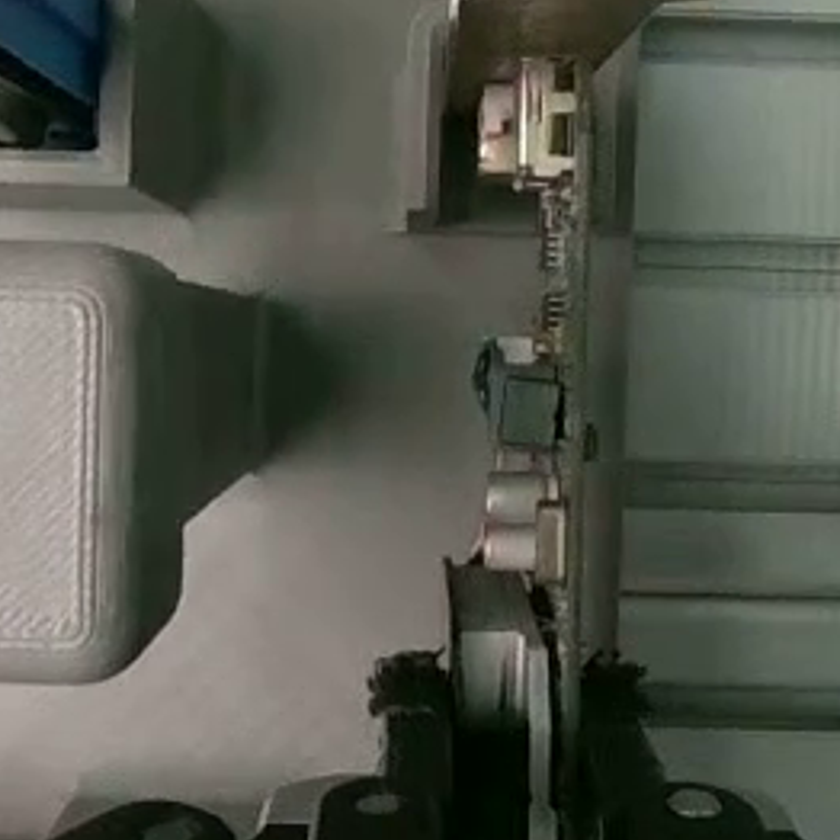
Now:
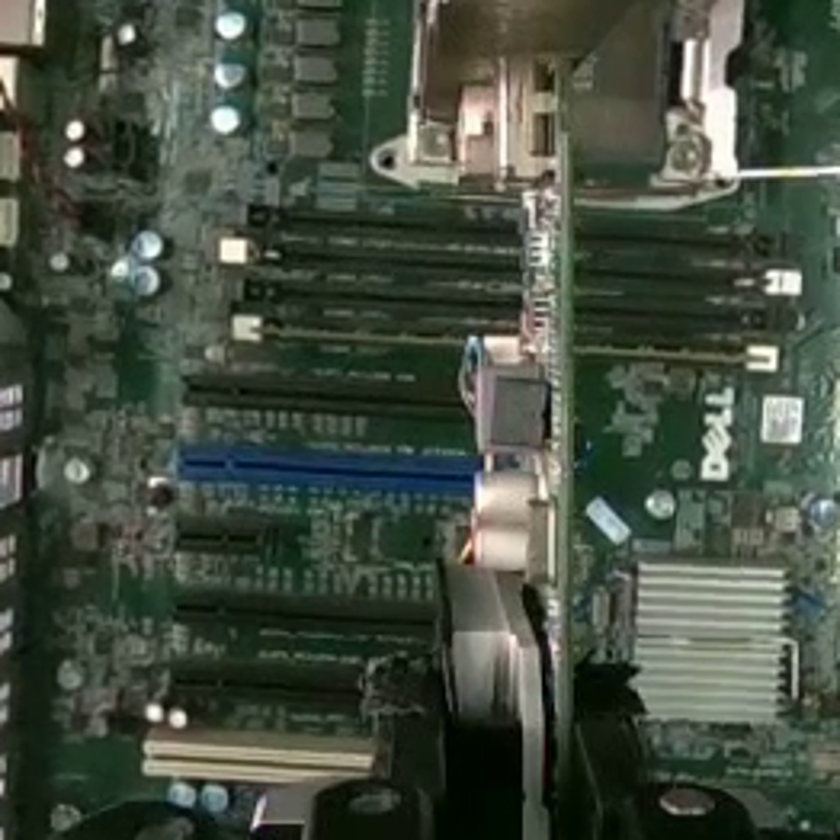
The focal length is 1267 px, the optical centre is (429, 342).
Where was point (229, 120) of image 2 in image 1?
out of view
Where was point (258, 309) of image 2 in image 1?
out of view
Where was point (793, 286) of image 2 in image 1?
out of view
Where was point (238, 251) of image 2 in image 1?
out of view
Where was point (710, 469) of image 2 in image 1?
out of view
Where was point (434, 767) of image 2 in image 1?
on the gripper
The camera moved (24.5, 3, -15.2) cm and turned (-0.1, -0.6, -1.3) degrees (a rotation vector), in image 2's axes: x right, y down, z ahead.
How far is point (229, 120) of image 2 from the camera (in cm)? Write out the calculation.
In image 1: out of view, so can't triangulate
Estimated depth ≈ 34.8 cm
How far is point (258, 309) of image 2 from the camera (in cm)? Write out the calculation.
In image 1: out of view, so can't triangulate
Estimated depth ≈ 34.9 cm
